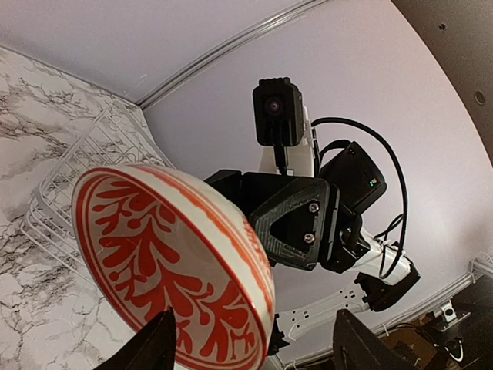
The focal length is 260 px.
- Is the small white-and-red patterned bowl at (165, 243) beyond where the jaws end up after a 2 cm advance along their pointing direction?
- Yes
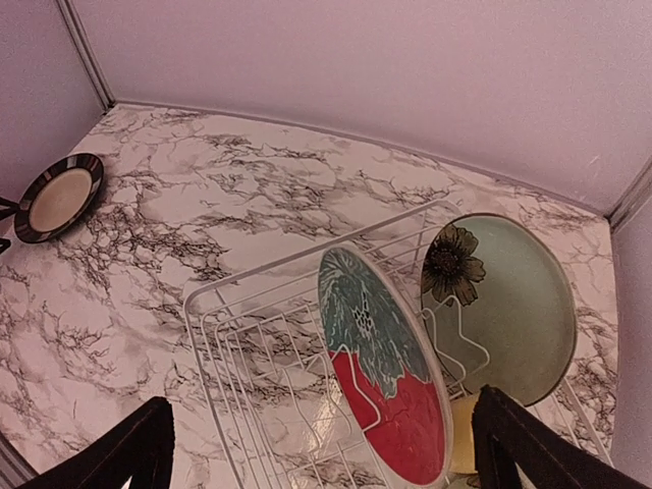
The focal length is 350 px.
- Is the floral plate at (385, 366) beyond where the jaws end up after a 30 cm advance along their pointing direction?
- No
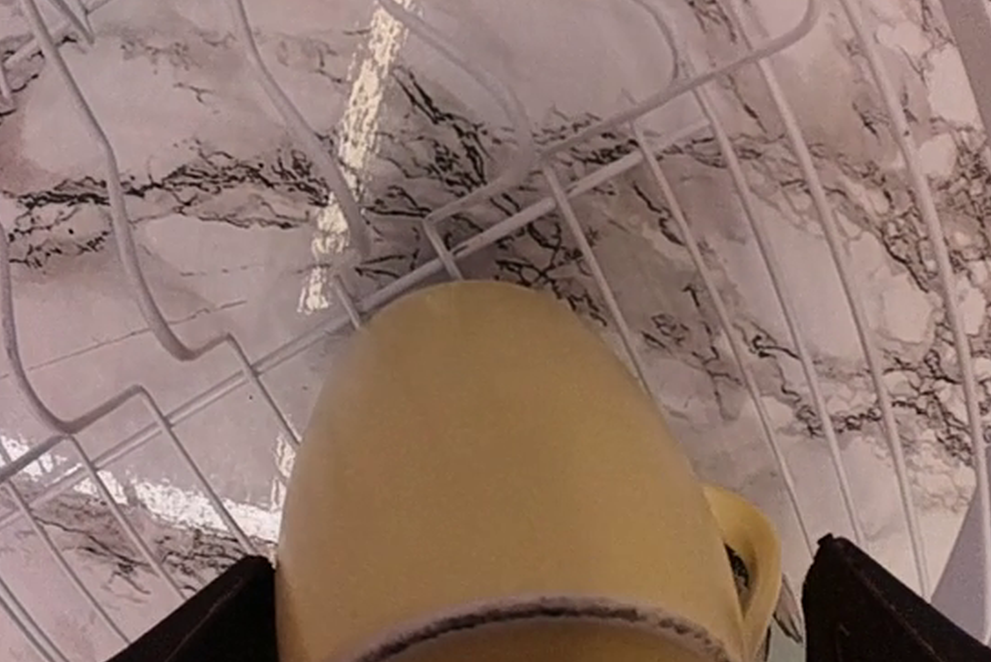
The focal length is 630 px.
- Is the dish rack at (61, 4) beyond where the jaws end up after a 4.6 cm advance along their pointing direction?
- Yes
